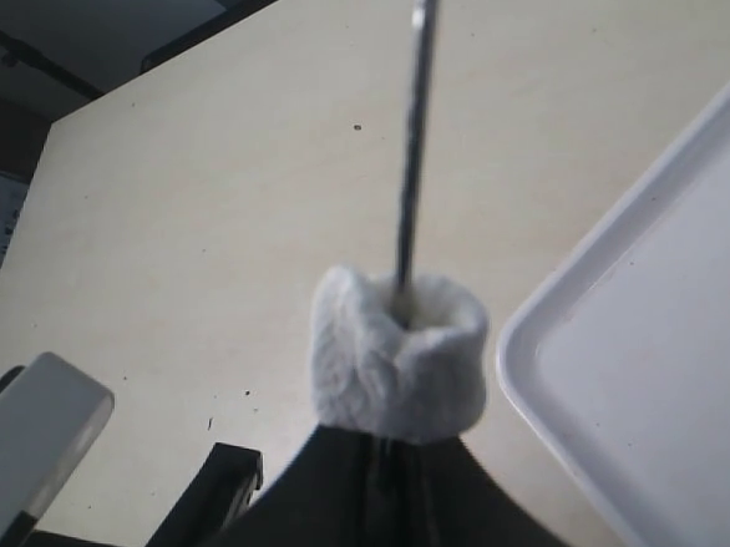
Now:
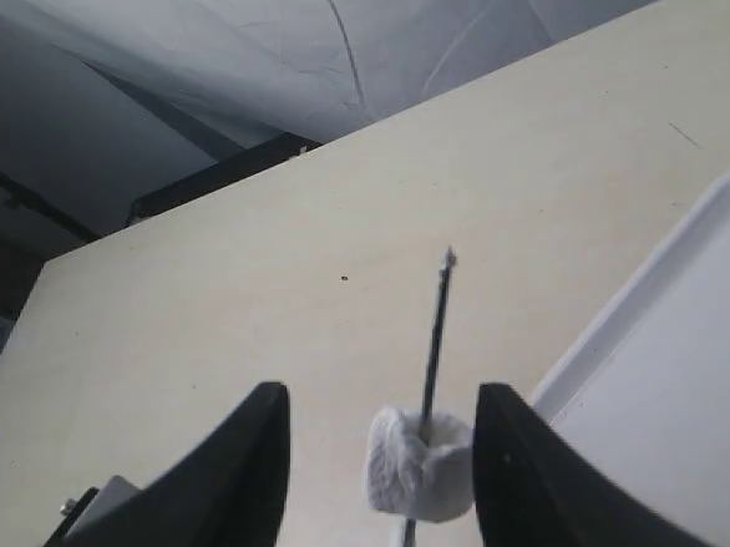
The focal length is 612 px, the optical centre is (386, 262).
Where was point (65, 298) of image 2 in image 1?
[73, 160]
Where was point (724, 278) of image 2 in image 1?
out of view
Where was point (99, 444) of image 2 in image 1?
[116, 308]
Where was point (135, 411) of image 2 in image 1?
[148, 275]
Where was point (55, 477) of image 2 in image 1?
[77, 341]
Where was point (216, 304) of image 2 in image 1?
[222, 161]
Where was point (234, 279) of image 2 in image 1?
[241, 133]
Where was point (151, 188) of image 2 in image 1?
[159, 43]
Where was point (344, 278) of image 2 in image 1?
[357, 127]
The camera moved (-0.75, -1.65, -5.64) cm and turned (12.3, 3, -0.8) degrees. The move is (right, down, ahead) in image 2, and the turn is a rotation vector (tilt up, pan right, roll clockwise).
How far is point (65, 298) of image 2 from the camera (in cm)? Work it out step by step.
Same point in image 1: (73, 160)
Lens distortion: small
With the camera's turn undone = (73, 160) rotated by (-12.3, -3, 0.8) degrees = (37, 287)
Parallax in x = 37 - 65 = -28 px
Pixels from centre = 37 - 386 = -349 px
Depth = (focal length * move right - pixels from centre * move ahead) / parallax = (612 * (-0.75) - (-349) * (-5.64)) / (-28) = (-459 - 1968.36) / (-28) = -2427.36 / (-28) = 86.7 cm
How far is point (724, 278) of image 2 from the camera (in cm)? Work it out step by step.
Same point in image 1: out of view, so can't triangulate
Depth ≈ 32.8 cm
